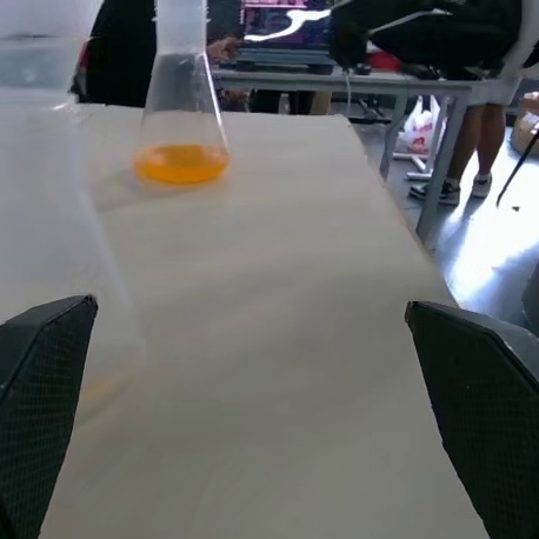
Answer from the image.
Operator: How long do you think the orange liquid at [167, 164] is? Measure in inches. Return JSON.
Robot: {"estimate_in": 3.6}
